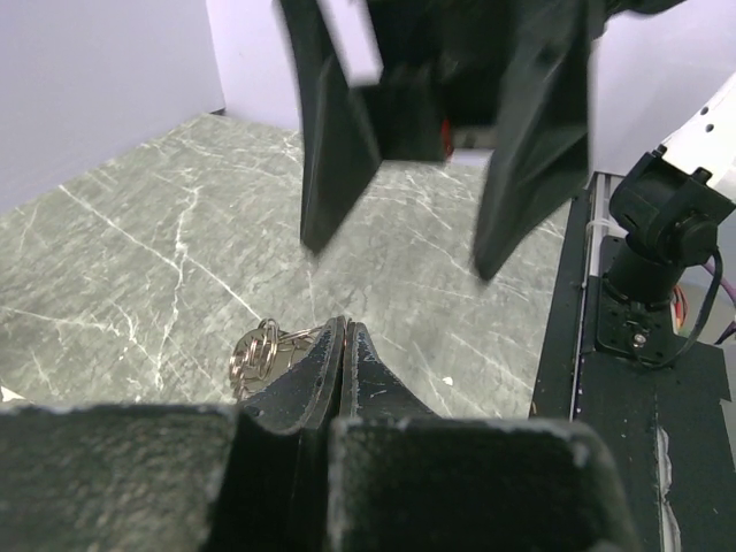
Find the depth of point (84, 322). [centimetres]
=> 45.4 cm.
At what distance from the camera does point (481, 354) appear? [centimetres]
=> 42.9 cm.
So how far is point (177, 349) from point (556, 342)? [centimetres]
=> 36.9 cm.
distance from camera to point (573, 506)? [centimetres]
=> 3.0 cm.
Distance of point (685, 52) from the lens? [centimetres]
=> 57.7 cm.
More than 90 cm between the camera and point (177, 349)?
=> No.
